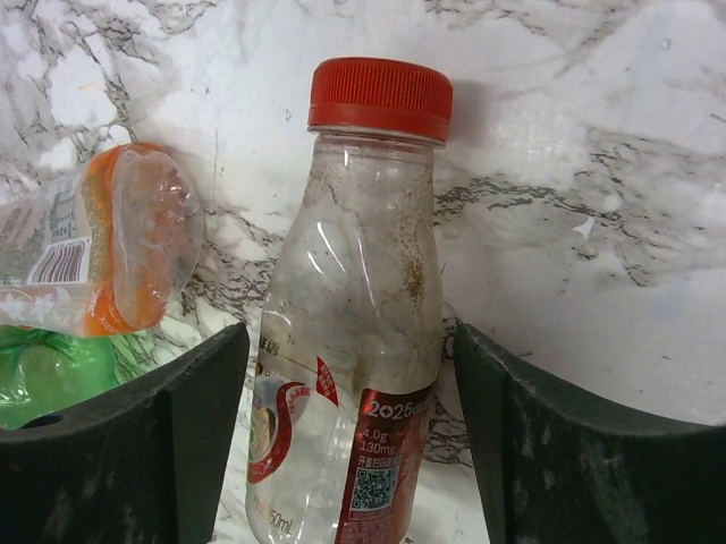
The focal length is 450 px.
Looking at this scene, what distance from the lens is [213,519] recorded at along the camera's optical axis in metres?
0.112

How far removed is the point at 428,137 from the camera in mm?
115

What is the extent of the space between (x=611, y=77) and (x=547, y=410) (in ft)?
0.302

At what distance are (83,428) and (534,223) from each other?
0.122 m

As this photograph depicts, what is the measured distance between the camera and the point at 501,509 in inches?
3.63

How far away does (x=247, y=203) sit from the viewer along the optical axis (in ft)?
0.619

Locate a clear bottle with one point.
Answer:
(352, 340)

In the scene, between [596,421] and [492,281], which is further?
[492,281]

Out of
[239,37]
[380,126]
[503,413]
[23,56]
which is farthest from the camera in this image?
[23,56]

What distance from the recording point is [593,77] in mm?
118

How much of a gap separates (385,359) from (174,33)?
16.5cm

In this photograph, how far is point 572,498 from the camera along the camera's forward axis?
62 mm

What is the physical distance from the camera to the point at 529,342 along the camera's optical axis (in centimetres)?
14.4

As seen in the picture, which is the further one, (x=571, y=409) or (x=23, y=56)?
(x=23, y=56)

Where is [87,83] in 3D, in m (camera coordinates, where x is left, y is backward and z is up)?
(0.141, -0.222, 0.097)

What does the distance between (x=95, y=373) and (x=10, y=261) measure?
68mm

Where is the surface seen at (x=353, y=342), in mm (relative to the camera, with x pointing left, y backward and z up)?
(4, -124, -19)

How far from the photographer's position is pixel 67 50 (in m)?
0.224
